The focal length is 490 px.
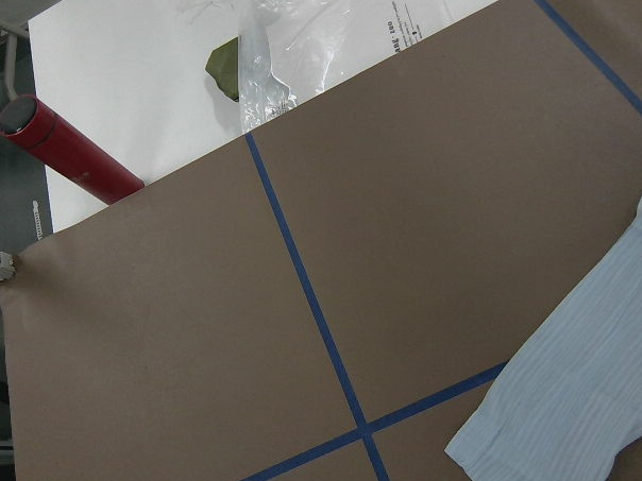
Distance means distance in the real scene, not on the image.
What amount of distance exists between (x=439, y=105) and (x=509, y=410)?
34.7cm

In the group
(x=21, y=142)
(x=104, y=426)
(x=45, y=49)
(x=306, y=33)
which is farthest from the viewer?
(x=45, y=49)

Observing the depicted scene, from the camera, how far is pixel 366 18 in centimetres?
81.1

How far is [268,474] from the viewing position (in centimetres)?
48.7

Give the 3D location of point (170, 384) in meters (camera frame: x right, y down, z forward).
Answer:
(-0.168, 0.162, 0.553)

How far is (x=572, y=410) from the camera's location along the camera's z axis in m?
0.43

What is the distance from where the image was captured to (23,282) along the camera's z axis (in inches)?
26.50

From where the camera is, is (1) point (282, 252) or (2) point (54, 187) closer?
(1) point (282, 252)

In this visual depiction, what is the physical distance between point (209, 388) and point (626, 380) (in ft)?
1.32

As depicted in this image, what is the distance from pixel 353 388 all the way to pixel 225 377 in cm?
14.2

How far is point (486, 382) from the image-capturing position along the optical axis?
46.1 centimetres

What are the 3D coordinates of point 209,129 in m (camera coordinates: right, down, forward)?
(-0.185, -0.186, 0.824)

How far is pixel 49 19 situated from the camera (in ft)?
3.55

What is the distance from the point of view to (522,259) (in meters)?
0.49

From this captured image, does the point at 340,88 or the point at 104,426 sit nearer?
the point at 104,426

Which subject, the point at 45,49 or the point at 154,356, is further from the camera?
the point at 45,49

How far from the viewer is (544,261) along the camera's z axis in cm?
48.6

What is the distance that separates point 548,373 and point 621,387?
5.8cm

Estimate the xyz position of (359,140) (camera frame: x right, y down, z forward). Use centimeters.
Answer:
(4.7, -12.2, 60.3)

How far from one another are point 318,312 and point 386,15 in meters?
0.53

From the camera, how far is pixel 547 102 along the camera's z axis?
550 millimetres

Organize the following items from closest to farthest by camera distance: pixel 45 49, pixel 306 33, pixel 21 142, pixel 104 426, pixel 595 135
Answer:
pixel 595 135, pixel 104 426, pixel 21 142, pixel 306 33, pixel 45 49
